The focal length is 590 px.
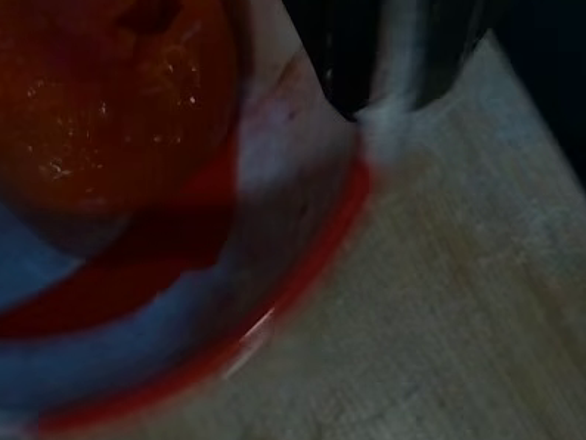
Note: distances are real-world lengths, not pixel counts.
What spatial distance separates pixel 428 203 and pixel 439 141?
0.058 ft

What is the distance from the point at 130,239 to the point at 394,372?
0.08 meters

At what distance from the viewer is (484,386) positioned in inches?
6.46

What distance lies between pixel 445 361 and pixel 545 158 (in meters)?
0.06

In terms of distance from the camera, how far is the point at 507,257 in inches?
6.39

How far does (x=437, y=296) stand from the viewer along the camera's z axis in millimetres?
164

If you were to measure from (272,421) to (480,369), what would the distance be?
6.0cm

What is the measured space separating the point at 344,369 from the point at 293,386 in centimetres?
1.5

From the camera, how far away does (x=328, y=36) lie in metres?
0.07

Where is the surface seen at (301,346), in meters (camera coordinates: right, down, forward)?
(0.003, 0.035, 0.166)

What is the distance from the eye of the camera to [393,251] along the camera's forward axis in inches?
6.45

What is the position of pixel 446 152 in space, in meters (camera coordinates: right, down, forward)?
(0.043, -0.019, 0.161)

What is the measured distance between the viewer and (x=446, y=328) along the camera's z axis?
0.16 m

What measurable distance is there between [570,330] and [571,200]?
0.119 feet

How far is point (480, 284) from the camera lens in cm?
16.3

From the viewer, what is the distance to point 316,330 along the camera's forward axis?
16.5cm

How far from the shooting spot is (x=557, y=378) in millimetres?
162

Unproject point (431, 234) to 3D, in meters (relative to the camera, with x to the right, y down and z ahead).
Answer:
(0.039, 0.004, 0.163)
